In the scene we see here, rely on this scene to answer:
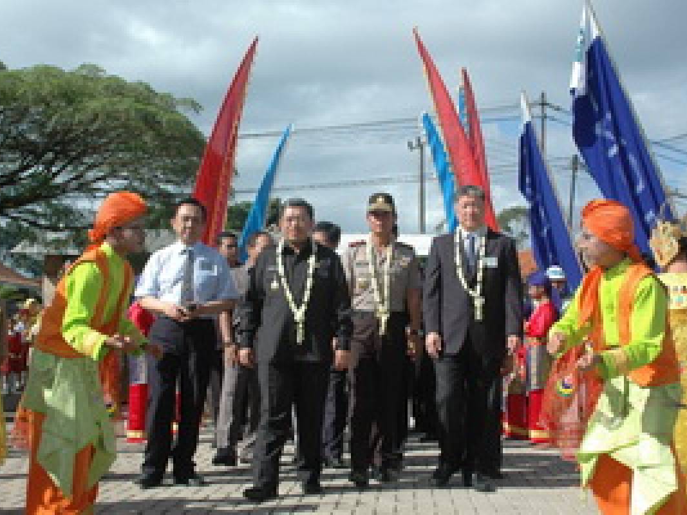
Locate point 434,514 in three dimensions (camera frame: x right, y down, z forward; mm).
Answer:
(591, 1658, 5781)

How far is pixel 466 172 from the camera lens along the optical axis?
12.9m

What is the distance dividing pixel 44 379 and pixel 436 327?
3009mm

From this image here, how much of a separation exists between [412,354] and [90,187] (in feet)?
79.6

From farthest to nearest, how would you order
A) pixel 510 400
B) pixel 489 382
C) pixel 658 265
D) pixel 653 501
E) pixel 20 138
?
1. pixel 20 138
2. pixel 510 400
3. pixel 489 382
4. pixel 658 265
5. pixel 653 501

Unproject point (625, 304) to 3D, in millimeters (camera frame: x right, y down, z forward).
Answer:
(1500, 252, 4745)

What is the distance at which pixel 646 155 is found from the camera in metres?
7.80

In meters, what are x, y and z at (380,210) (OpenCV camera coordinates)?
(0.31, -0.38, 7.34)

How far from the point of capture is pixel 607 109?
8.55 m

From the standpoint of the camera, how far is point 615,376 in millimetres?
4621

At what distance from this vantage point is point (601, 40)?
8.81 m

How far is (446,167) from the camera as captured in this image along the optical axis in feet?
51.1

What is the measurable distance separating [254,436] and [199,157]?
917 inches

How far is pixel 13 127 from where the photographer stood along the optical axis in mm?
27582

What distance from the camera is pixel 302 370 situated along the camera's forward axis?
6.40m

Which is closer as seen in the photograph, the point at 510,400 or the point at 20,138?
the point at 510,400

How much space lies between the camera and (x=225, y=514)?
5765mm

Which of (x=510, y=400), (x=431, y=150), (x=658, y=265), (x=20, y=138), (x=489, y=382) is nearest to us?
(x=658, y=265)

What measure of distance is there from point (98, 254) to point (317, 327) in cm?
182

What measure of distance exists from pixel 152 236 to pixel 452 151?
70.4 feet

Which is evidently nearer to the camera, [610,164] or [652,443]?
[652,443]

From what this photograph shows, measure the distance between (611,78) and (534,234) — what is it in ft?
13.6

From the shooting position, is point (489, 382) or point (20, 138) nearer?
point (489, 382)
